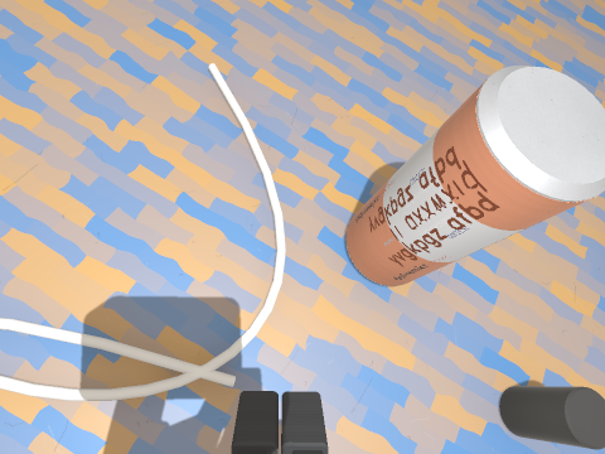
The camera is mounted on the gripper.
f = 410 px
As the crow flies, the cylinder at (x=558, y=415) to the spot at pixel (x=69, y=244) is twenty-six centimetres.
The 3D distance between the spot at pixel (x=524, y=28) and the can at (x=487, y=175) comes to thirty-one centimetres.
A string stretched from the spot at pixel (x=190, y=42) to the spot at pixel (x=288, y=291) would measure eighteen centimetres.
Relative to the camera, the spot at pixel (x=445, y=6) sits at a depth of thirty-six centimetres.
